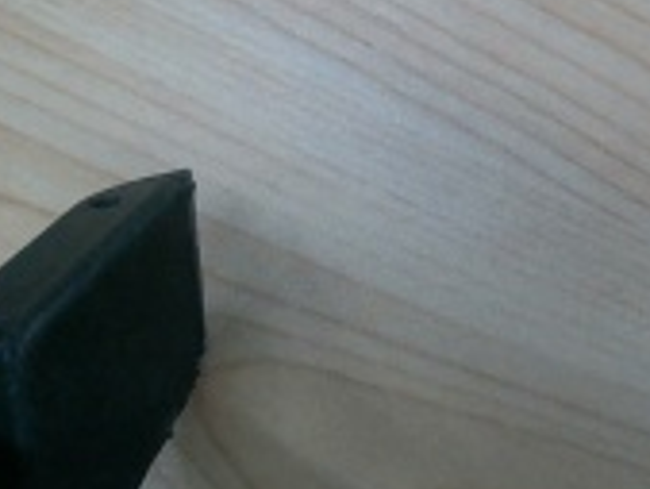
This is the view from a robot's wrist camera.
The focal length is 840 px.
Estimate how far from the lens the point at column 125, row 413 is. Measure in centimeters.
Somewhere near 7.8cm.
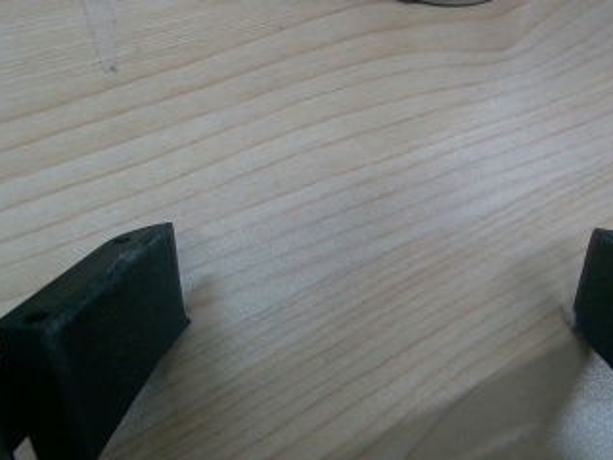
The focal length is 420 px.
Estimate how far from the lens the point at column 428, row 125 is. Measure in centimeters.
Somewhere near 12.0cm.
